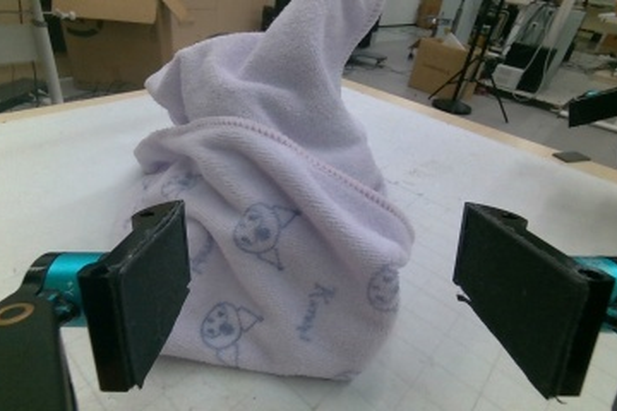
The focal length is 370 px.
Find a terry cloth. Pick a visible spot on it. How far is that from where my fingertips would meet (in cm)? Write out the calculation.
Where the fingertips would meet: at (318, 230), depth: about 11.4 cm
Terry cloth: at (300, 235), depth: about 15.3 cm
Ahead = object depth - fingertip depth = 15.3 - 11.4 = 3.9 cm
Right of the fingertips: about -0.4 cm
Down from the fingertips: about 0.5 cm
Total distance = sqrt(ahead^2 + right^2 + down^2) = sqrt(3.9^2 + (-0.4)^2 + 0.5^2) = 4.0 cm
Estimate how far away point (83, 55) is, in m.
2.06
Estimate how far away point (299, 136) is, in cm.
17.4
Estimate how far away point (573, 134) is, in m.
2.35
